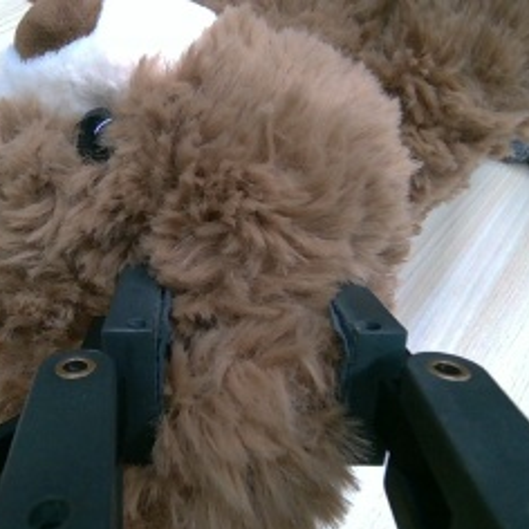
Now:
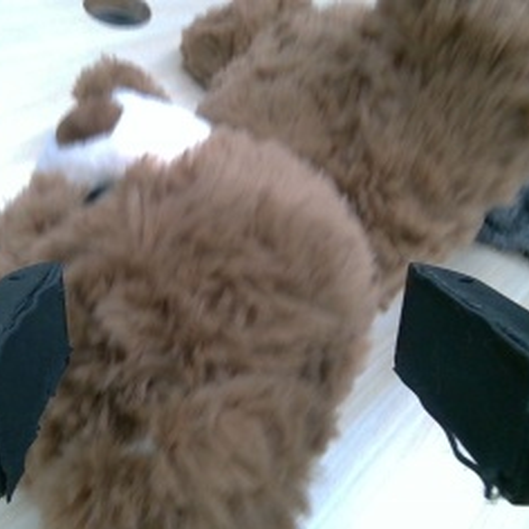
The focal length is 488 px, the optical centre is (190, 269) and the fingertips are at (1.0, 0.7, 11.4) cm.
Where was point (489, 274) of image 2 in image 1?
[496, 190]
